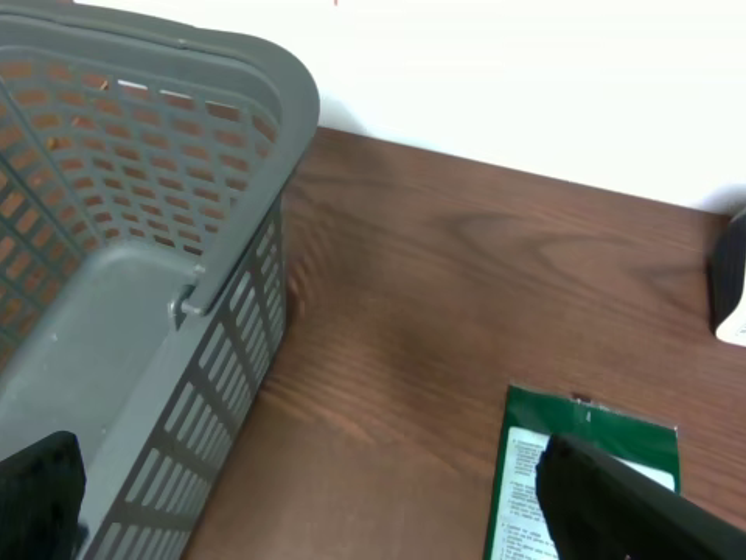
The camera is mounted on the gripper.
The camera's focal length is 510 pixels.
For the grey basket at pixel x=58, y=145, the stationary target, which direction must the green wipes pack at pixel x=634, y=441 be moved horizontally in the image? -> left
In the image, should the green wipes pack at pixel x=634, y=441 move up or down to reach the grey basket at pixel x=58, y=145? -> up
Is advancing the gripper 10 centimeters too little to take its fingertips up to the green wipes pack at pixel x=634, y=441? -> yep
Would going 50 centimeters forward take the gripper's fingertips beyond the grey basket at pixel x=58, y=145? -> yep
